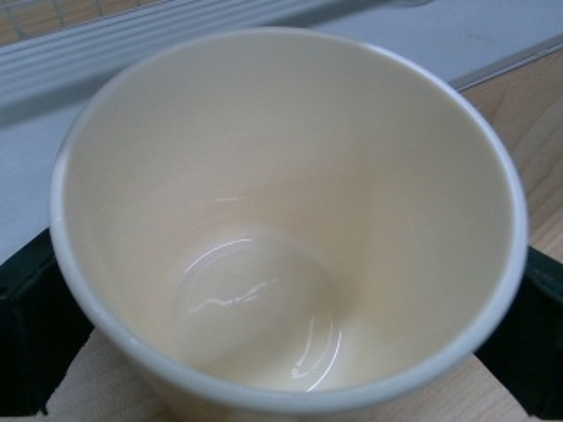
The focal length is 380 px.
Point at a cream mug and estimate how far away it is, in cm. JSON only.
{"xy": [291, 215], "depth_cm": 13.2}
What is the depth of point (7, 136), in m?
0.186
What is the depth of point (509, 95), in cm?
22.7
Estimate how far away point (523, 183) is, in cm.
19.0
